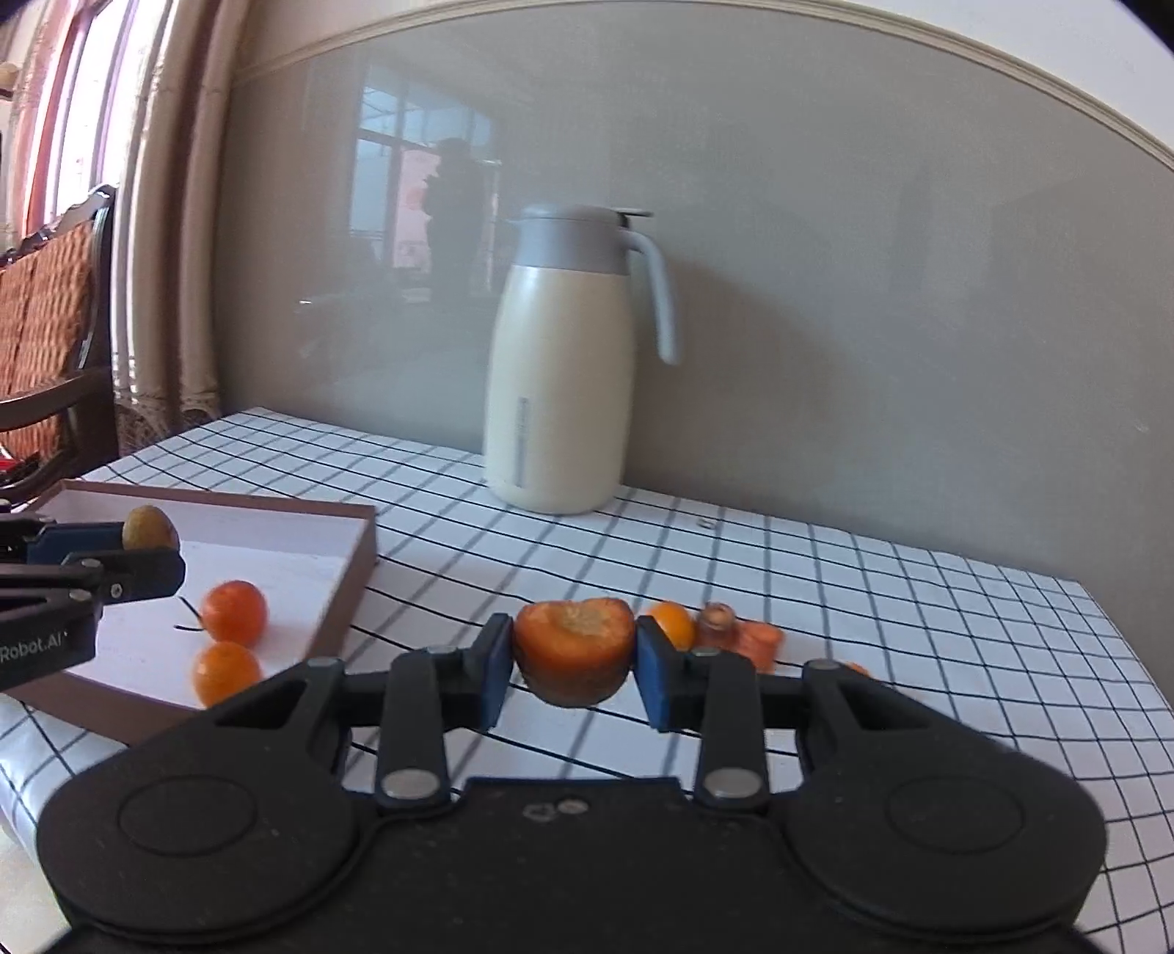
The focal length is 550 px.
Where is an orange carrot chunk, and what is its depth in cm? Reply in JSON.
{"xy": [574, 649], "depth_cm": 13.0}
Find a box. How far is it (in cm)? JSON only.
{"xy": [345, 580], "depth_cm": 31.1}
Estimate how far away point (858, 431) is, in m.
0.507
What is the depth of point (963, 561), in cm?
48.4
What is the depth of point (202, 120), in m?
0.508
